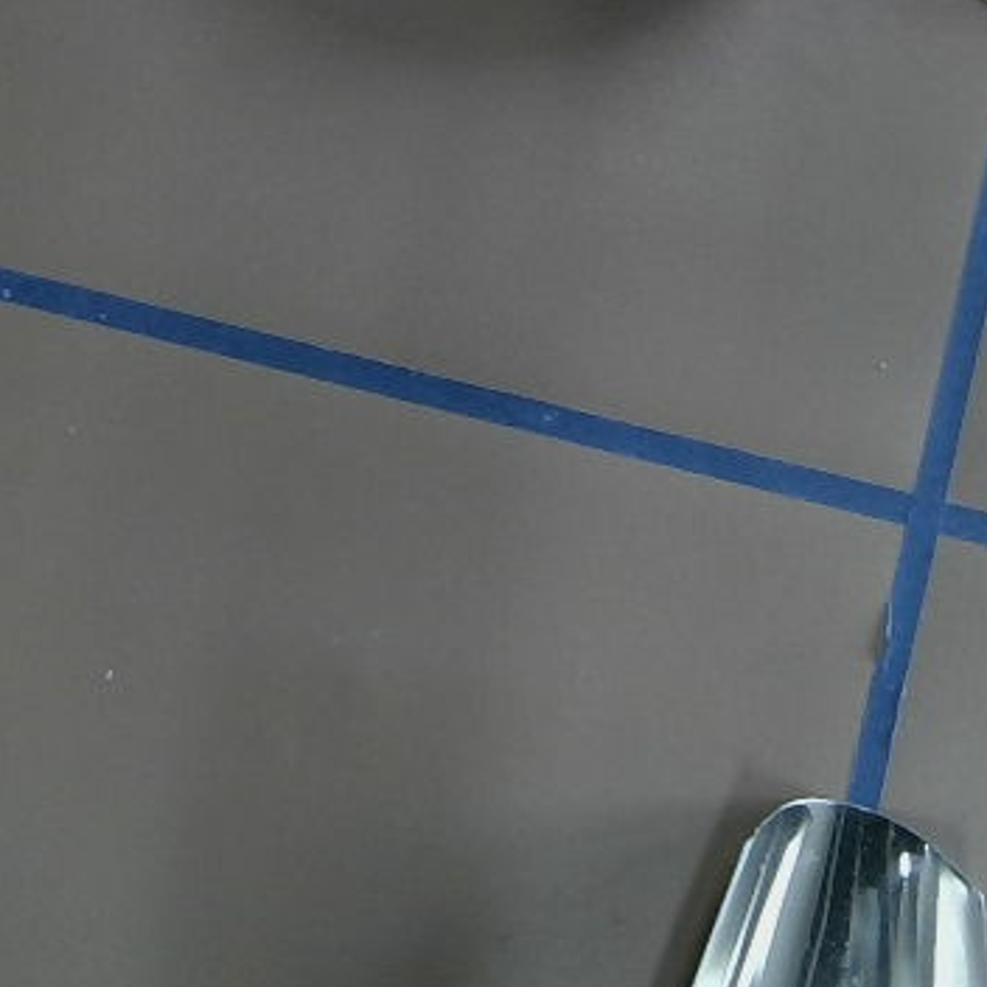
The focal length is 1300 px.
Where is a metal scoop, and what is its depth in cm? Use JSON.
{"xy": [839, 985], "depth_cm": 36.1}
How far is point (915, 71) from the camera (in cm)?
41.3
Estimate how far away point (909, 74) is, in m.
0.413
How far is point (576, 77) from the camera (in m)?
0.410
